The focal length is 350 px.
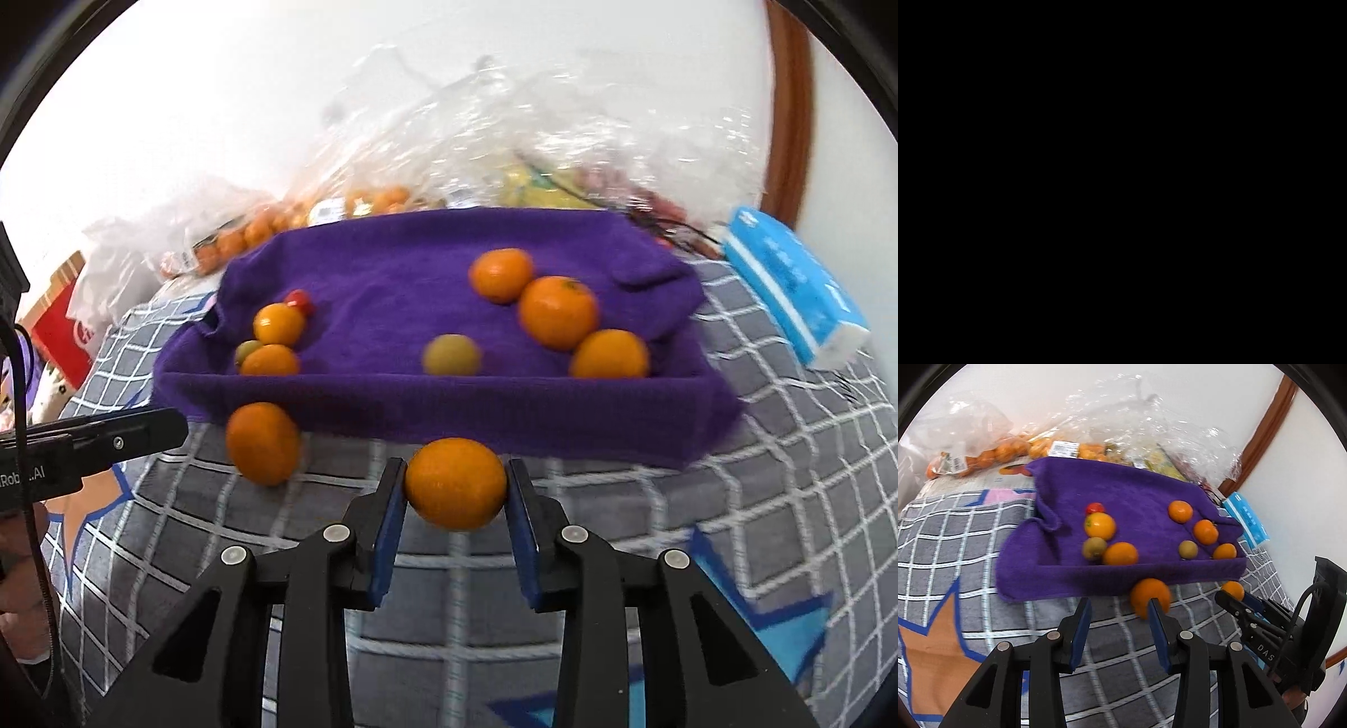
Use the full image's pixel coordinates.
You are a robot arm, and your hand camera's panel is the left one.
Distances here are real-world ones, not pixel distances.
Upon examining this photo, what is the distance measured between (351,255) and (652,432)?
28.3 cm

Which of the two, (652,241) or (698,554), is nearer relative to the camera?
(698,554)

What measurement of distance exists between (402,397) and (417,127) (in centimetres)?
34.0

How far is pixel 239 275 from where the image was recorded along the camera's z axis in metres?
0.248

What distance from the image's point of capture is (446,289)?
248 millimetres

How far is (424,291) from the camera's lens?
25.1 cm

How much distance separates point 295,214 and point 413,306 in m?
0.282

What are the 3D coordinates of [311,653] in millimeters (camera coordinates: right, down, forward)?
(-25, 46, 41)

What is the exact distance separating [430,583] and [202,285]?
416 millimetres

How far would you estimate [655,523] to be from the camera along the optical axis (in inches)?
4.78

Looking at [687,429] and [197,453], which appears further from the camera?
[197,453]

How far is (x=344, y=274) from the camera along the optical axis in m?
0.285

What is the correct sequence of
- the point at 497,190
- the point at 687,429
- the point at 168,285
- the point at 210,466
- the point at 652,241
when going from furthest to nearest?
the point at 168,285, the point at 497,190, the point at 652,241, the point at 210,466, the point at 687,429

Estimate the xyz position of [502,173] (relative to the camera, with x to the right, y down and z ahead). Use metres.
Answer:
(0.048, -0.213, 0.306)

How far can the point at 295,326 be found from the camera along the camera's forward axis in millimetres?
212

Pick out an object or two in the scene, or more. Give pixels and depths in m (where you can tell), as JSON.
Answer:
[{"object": "purple towel", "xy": [393, 263], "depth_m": 0.288}, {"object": "blue tissue pack", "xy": [795, 282]}]

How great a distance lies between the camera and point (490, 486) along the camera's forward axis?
0.331 feet

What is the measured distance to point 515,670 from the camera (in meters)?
0.092
